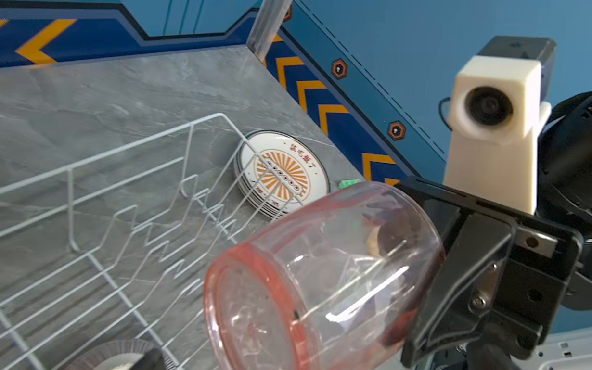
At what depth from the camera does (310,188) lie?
23.68 inches

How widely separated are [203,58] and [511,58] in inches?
26.41

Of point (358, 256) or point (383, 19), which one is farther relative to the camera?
point (383, 19)

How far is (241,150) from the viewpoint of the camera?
0.558 metres

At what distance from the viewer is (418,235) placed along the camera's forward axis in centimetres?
15.0

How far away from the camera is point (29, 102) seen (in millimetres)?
470

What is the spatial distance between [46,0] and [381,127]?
626 millimetres

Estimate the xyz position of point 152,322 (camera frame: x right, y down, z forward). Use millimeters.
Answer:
(-162, 147, 389)

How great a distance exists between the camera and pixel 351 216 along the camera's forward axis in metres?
0.148

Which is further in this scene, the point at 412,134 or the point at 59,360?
the point at 412,134

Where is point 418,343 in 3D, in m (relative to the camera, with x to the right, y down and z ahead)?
(0.051, 0.061, 0.130)

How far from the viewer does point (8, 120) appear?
1.456ft

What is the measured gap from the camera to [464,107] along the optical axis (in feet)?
0.507

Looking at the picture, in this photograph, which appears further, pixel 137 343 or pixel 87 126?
pixel 87 126

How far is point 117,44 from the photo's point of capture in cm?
60.7

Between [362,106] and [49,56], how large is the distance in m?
0.591

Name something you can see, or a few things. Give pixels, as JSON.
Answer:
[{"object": "pink tumbler", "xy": [312, 299]}, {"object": "rack", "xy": [73, 199]}]

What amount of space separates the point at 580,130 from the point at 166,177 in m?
0.490
